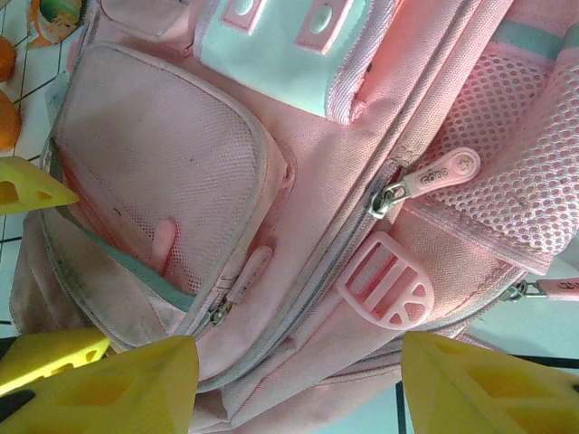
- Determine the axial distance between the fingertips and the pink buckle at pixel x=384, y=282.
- 5.0 centimetres in the pointing direction.
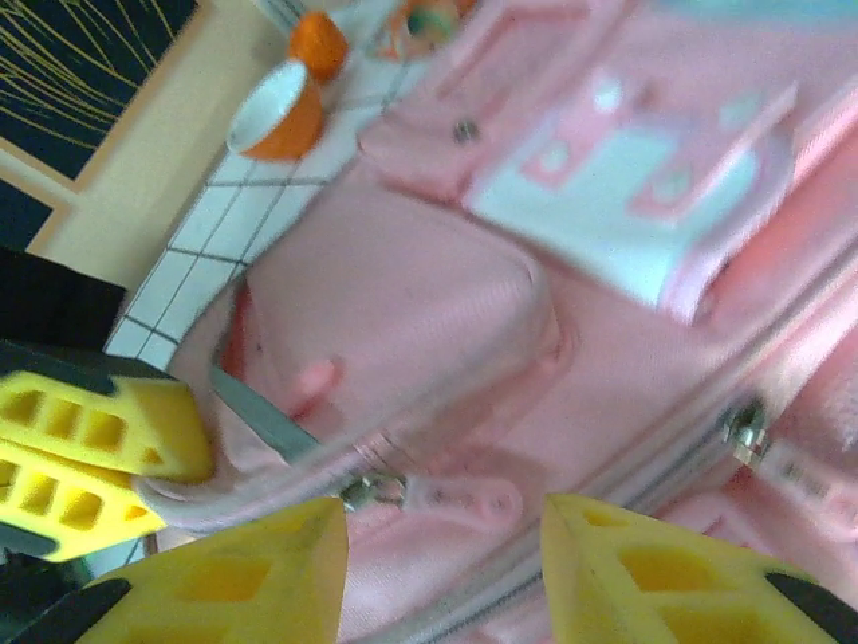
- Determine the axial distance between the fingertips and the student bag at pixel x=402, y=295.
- 10.8 centimetres in the pointing direction.
